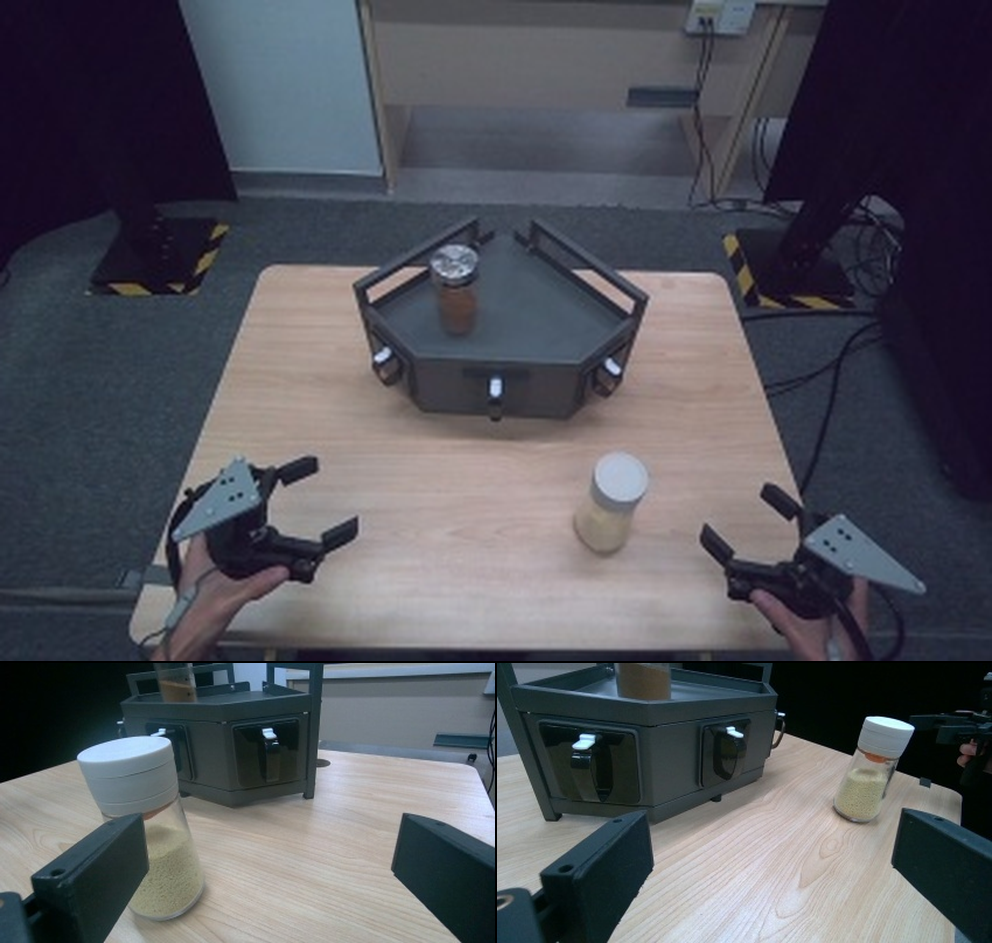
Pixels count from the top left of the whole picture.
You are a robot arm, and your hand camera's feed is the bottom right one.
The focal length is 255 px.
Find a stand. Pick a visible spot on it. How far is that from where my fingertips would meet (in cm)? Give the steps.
Where the fingertips would meet: pixel (766, 820), depth ≈ 11.4 cm
Stand: pixel (666, 750), depth ≈ 28.0 cm
Ahead = object depth - fingertip depth = 28.0 - 11.4 = 16.6 cm
Right of the fingertips ≈ -9.6 cm
Down from the fingertips ≈ -6.6 cm
Straight-line distance = √(ahead² + right² + down²) = √(16.6² + (-9.6)² + (-6.6)²) = 20.3 cm
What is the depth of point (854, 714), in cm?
84.6
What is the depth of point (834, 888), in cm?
26.7
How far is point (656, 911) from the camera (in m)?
0.219
